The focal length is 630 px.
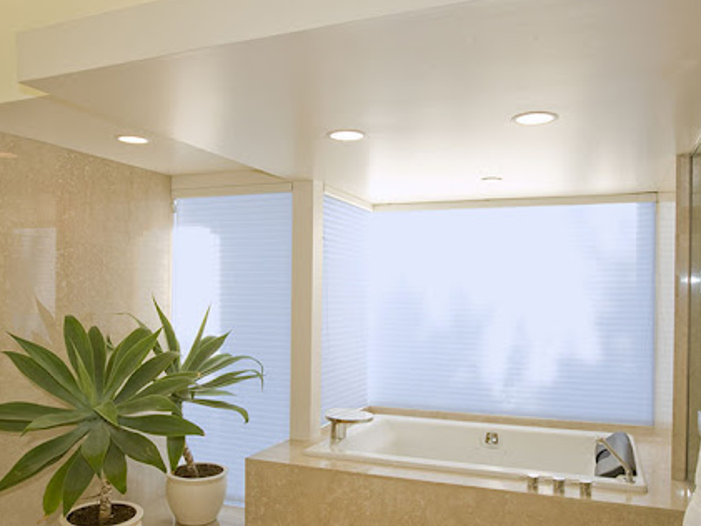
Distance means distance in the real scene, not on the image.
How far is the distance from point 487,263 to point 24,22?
294 centimetres

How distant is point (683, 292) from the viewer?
2964 millimetres

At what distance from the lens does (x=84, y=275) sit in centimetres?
352

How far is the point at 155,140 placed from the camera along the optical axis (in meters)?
3.19

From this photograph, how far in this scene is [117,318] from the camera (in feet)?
12.2

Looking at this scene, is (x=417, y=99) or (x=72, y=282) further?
(x=72, y=282)

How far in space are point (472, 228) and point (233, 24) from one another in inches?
113

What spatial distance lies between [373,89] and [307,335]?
188cm

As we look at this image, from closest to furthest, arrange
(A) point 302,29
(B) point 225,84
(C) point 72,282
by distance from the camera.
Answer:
(A) point 302,29, (B) point 225,84, (C) point 72,282

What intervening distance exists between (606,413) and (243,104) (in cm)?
295

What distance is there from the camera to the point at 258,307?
13.0 ft

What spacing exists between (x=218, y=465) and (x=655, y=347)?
273cm

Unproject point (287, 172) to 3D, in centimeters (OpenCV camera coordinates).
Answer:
(-35, -50, 351)

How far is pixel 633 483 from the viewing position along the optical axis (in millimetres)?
2560

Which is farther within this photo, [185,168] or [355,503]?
[185,168]

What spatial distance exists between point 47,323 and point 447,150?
2.20 metres

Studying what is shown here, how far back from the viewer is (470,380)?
425 cm

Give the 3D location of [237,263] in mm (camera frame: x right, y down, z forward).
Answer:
(-718, 10, 4025)

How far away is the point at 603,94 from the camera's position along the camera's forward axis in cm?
207

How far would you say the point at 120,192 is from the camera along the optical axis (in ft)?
12.5

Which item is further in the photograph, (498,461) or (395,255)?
(395,255)

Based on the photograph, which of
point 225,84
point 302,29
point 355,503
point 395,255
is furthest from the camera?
point 395,255

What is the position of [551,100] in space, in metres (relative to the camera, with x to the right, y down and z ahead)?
(0.69, -0.55, 2.15)
